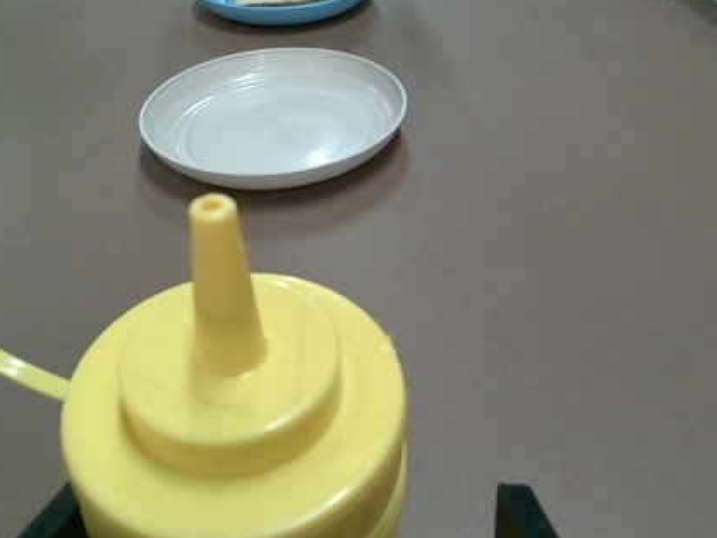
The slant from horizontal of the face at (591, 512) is 0 degrees.
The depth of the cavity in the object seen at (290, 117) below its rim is 18 mm.
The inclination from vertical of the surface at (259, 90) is 84 degrees.
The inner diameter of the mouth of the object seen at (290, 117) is 192 mm.
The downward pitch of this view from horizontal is 42 degrees.
